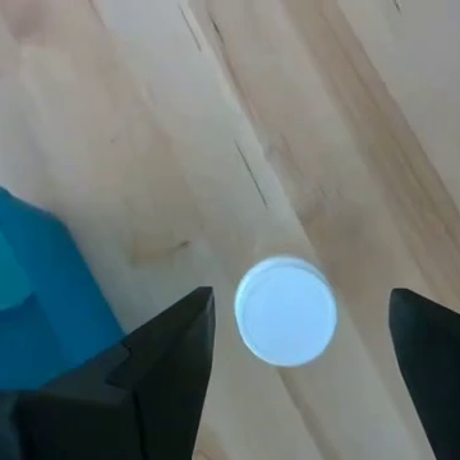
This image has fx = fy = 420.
**Calculate the tool-frame translation, excluding approach, that aligns the gripper with the standing pill bottle at pixel (286, 311).**
Slide 0.003 m to the left and 0.021 m down.

**How deep is the standing pill bottle at pixel (286, 311) relative to the fingertips, in the gripper's pointing direction?**
0.032 m ahead.

